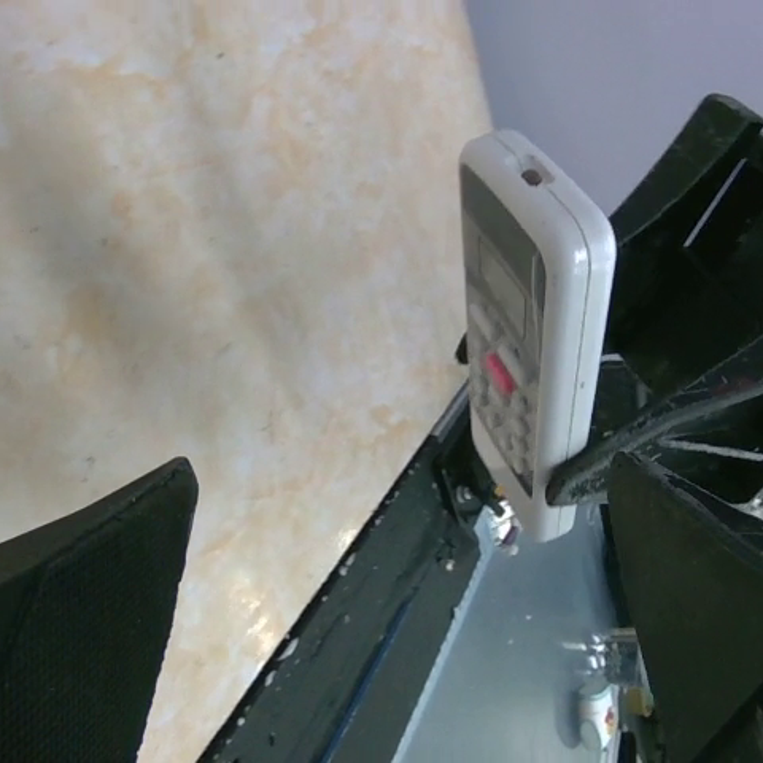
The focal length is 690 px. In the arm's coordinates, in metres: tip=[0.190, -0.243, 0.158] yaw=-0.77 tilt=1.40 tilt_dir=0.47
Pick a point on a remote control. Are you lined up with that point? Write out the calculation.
Remote control: at (541, 247)
Going straight down, the gripper lands at: (3, 515)
Error right in the image ≈ -0.001 m
Error up in the image ≈ 0.045 m
Image right, in the arm's axes = (cos(yaw), sin(yaw)) = (cos(-0.77), sin(-0.77)) = (0.718, -0.696)
Image up, in the arm's axes = (-sin(yaw), cos(yaw)) = (0.696, 0.718)
Move = error right * image right + error up * image up = -0.001 * (0.718, -0.696) + 0.045 * (0.696, 0.718) = (0.031, 0.033) m
Goal = tip + move = (0.190, -0.243) + (0.031, 0.033) = (0.221, -0.210) m
Distance to move = sqrt(0.031^2 + 0.033^2) = 0.045 m
Lined up (within 0.02 m)? 0.045 >= 0.02, so no
